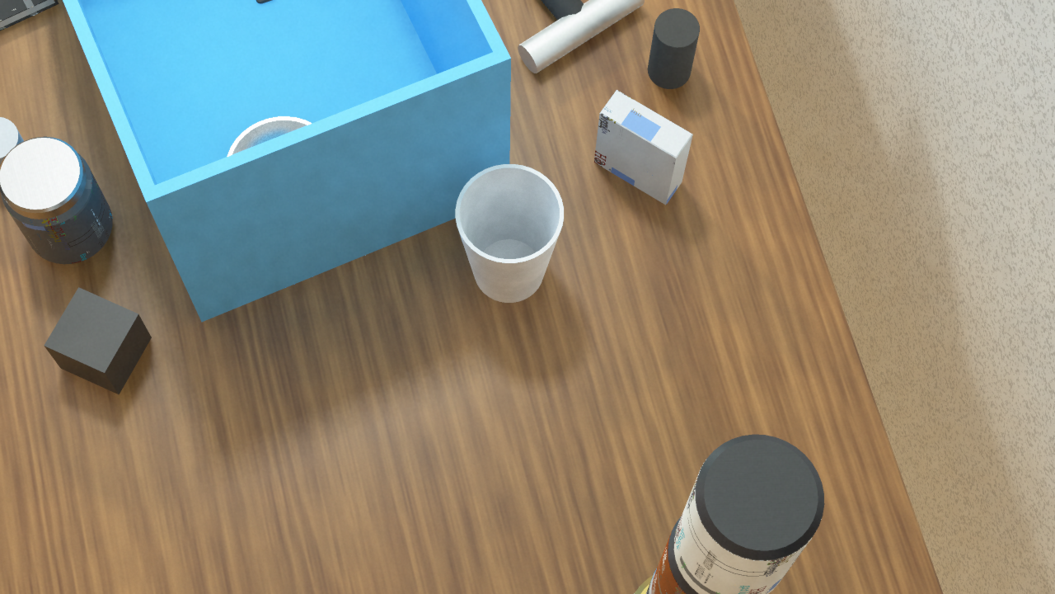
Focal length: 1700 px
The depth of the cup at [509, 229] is 1.3 meters.
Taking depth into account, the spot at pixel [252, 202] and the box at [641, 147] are 0.3 meters apart.
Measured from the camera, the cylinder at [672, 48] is 1.3 meters away.
